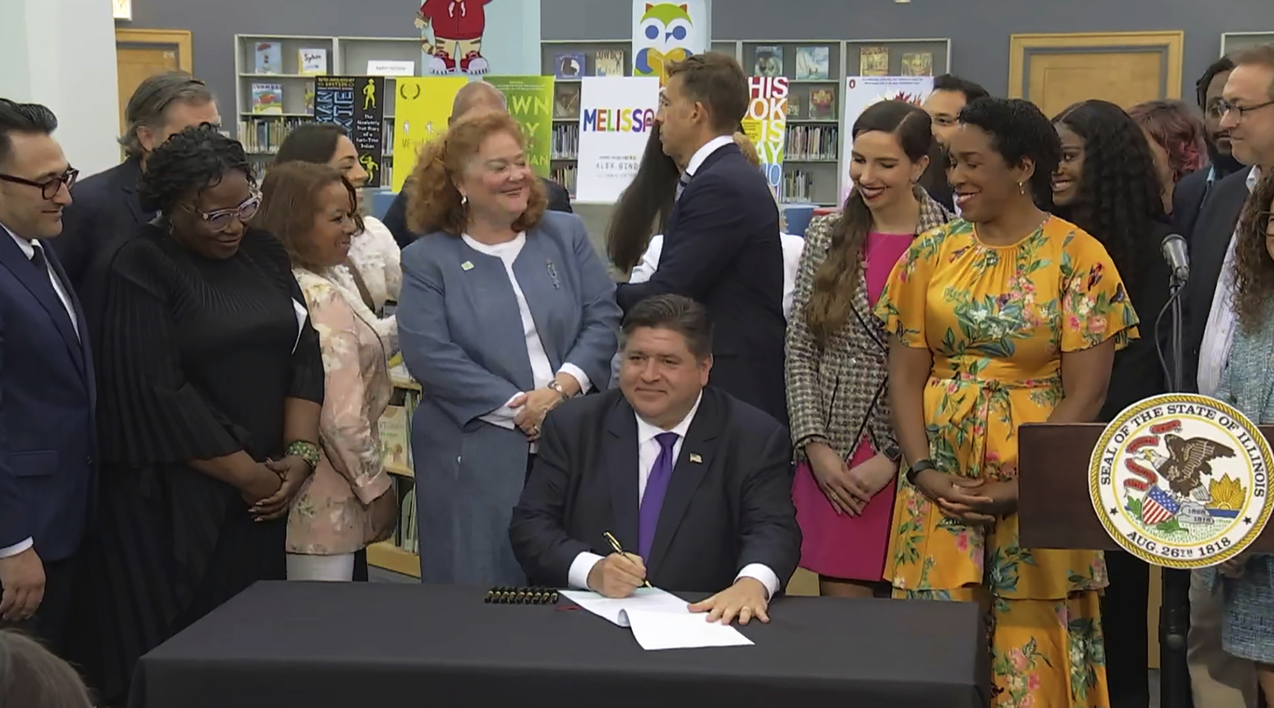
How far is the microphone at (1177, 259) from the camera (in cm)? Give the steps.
Edge pixels: (1172, 233), (1178, 284)
Real span parallel to the image plane: about 9.1 cm
Apparent span = sqrt((1178 - 1172)^2 + (284 - 233)^2) = 51 px
Focal length: about 1330 px
Depth = focal length * real span / apparent span = 1330 * 9.1 / 51 = 237.3 cm
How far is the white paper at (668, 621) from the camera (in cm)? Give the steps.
Edge pixels: (559, 590), (753, 644)
Real span parallel to the image plane: about 33.7 cm
Apparent span = sqrt((753 - 559)^2 + (644 - 590)^2) = 201 px
Depth = focal length * real span / apparent span = 1330 * 33.7 / 201 = 223.0 cm
